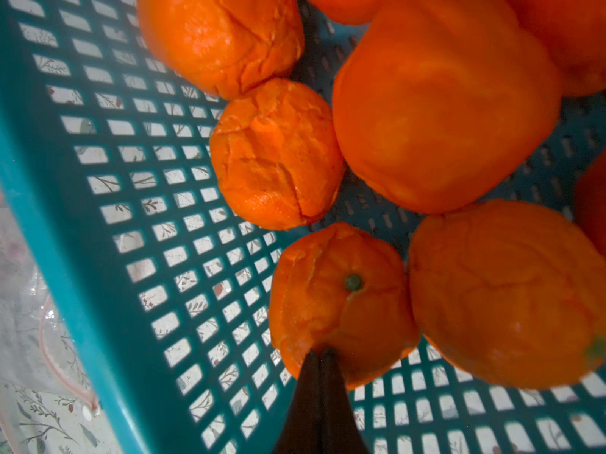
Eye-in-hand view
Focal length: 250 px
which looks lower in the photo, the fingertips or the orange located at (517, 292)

the fingertips

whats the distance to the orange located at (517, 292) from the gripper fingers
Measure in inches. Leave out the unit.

2.7

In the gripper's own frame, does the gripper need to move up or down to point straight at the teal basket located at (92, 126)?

up

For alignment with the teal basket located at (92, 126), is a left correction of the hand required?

yes

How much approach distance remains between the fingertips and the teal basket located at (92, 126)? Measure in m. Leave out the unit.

0.036

